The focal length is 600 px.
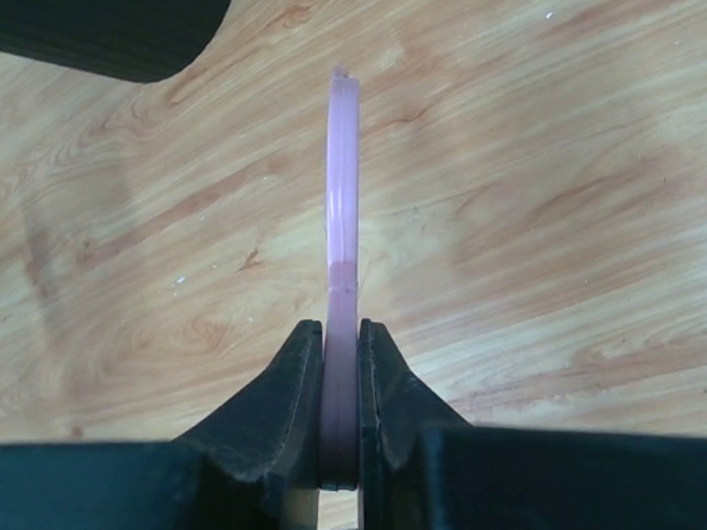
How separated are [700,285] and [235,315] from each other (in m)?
0.31

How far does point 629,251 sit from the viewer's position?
1.059 ft

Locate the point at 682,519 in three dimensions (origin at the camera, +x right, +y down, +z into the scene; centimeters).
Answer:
(1.7, 1.3, 3.1)

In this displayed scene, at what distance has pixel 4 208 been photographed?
612mm

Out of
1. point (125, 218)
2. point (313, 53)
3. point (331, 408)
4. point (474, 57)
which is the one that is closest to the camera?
point (331, 408)

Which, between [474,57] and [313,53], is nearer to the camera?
[474,57]

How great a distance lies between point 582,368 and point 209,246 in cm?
28.8

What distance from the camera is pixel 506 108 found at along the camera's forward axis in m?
0.36

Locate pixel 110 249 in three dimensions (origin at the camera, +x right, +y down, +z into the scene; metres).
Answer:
(-0.219, -0.014, 0.529)

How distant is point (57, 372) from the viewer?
56.5 cm

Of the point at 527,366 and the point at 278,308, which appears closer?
the point at 527,366

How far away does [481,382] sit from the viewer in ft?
1.19

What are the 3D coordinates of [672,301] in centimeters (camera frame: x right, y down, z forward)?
(16.6, 1.9, 31.2)

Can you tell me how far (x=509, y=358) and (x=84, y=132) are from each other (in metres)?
0.43

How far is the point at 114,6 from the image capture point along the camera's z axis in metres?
0.39

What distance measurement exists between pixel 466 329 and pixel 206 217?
0.23 metres

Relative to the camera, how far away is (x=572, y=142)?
33.8 centimetres

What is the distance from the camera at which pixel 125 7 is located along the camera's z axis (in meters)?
0.40

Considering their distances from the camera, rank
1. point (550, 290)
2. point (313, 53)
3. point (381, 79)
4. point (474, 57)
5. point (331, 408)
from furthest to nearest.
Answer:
point (313, 53) → point (381, 79) → point (474, 57) → point (550, 290) → point (331, 408)

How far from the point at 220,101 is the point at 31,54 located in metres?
0.14

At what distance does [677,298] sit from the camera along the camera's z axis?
31.1cm

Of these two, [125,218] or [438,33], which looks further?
[125,218]

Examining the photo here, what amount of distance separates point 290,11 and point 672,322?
0.33 metres
